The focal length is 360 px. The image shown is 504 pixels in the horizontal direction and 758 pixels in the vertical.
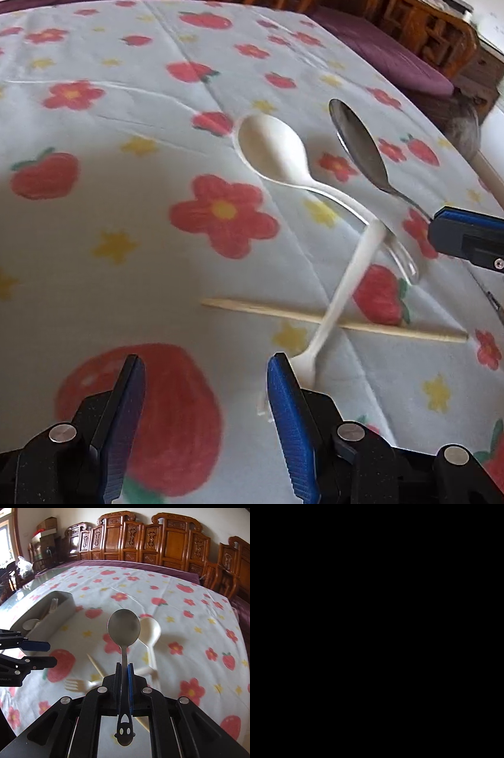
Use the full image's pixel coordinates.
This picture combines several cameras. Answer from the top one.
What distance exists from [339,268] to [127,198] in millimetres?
145

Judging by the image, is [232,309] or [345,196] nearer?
[232,309]

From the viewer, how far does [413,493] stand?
2.50 inches

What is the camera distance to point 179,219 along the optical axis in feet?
0.730

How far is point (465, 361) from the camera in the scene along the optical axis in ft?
0.736

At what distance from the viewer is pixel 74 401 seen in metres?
0.144

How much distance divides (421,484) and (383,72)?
994 millimetres

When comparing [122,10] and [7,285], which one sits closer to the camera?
[7,285]

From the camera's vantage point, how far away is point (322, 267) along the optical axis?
23.3 cm

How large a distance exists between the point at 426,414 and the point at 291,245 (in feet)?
0.463

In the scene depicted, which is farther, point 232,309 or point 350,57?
point 350,57

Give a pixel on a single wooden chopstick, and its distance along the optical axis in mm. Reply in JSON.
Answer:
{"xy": [268, 312], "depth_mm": 202}

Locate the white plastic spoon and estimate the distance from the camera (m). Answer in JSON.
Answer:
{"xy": [279, 155], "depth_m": 0.269}

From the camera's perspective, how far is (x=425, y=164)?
366 millimetres

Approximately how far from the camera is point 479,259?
144mm

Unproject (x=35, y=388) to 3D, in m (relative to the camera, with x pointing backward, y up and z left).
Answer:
(-0.140, -0.064, 0.101)

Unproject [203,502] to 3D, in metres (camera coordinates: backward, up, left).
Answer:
(-0.134, -0.112, 0.019)

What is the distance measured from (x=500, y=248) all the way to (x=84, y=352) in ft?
0.657

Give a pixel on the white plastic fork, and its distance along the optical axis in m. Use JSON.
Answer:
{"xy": [339, 309], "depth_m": 0.216}

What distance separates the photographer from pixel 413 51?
3.701 ft
